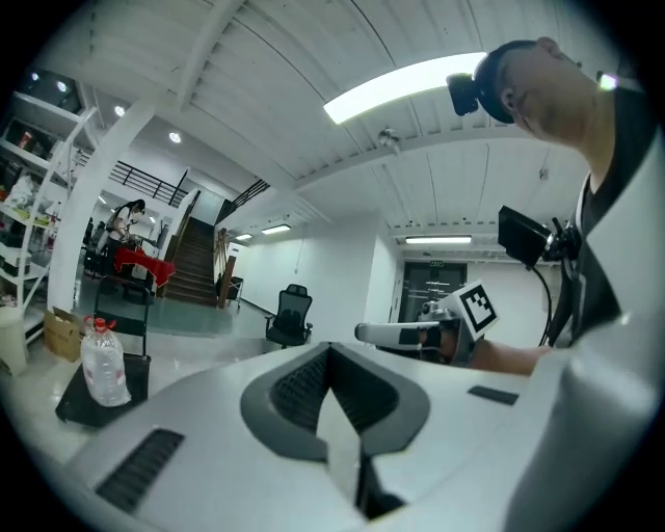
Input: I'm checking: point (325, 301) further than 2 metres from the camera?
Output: Yes
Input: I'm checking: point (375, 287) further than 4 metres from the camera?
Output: No
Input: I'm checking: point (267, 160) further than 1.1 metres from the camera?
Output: Yes
